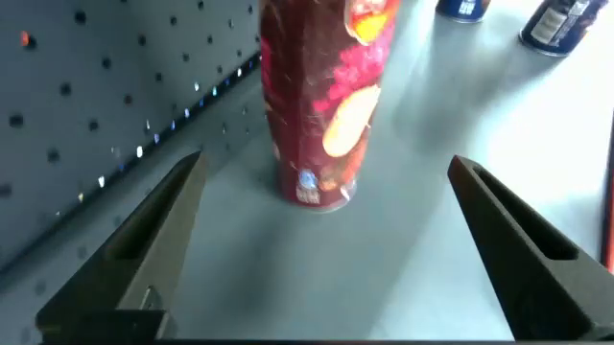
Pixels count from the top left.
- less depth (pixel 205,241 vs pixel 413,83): pixel 205,241
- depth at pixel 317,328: 20 cm
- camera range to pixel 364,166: 27 cm
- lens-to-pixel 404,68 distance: 36 cm
